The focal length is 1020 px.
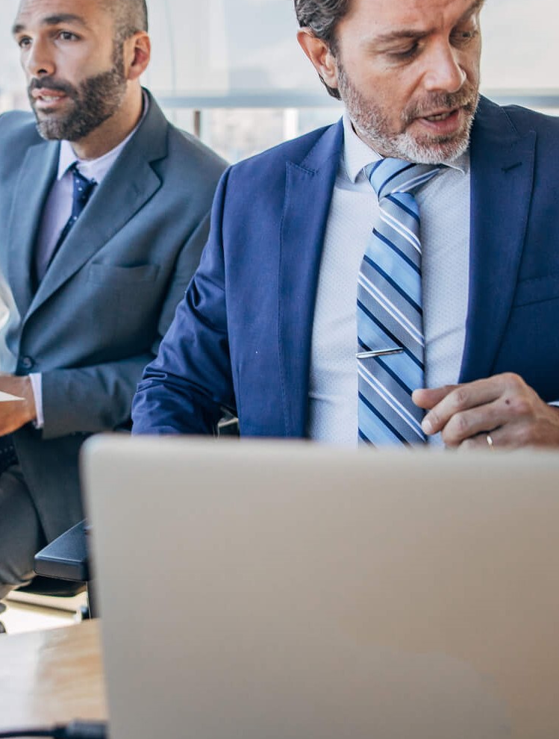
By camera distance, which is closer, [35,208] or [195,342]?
[195,342]

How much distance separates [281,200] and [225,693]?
3.47 ft

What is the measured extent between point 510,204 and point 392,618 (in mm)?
974

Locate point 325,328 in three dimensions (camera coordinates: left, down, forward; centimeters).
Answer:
(-7, -6, 153)

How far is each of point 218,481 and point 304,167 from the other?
109 centimetres

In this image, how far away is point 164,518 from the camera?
0.61 metres

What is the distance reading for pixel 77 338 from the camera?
2075 millimetres

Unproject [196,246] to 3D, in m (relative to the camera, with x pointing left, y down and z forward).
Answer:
(0.17, -0.25, 2.04)

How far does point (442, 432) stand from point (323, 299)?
35 cm

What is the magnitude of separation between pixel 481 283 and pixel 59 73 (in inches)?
45.9

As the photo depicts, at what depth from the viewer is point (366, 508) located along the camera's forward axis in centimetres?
60

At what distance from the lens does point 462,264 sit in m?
1.49

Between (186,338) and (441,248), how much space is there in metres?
0.44

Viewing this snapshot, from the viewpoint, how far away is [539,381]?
4.86 feet

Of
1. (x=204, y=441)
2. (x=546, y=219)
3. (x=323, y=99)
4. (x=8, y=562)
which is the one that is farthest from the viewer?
(x=323, y=99)

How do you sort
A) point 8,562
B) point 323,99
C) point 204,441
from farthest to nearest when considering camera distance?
point 323,99, point 8,562, point 204,441

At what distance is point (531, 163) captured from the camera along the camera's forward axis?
1.50m

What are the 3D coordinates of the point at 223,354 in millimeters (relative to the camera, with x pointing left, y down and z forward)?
(92, -24, 1667)

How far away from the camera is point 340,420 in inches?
60.2

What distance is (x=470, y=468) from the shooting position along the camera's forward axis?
0.58 metres

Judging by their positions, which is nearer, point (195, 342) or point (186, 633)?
point (186, 633)

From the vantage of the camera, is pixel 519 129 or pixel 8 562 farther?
pixel 8 562

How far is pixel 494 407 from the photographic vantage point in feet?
4.02
